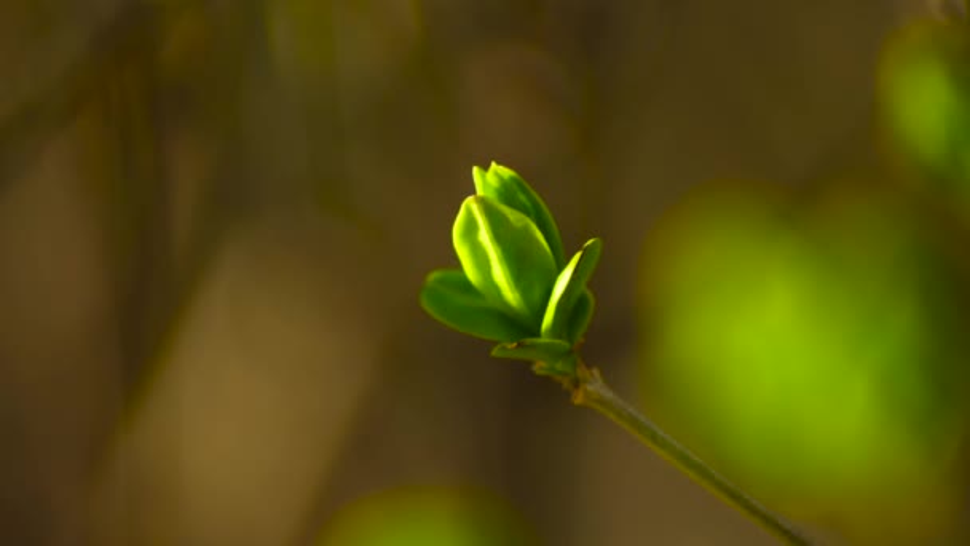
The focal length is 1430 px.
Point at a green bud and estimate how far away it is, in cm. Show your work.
Position in the image: (504, 259)
Edges: (468, 198), (541, 321)
Apparent span = sqrt((541 - 468)^2 + (321 - 198)^2) = 143 px
Actual span ≈ 1.3 cm
Distance from the camera = focal length * actual span / apparent span = 1430 * 1.3 / 143 = 13.0 cm
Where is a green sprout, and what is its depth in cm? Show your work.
Position in the image: (514, 276)
Edges: (473, 170), (559, 377)
Apparent span = sqrt((559 - 473)^2 + (377 - 170)^2) = 224 px
Actual span ≈ 2.1 cm
Distance from the camera = focal length * actual span / apparent span = 1430 * 2.1 / 224 = 13.4 cm
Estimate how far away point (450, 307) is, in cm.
13.8
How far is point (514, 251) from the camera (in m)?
0.133
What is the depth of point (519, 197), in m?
0.143
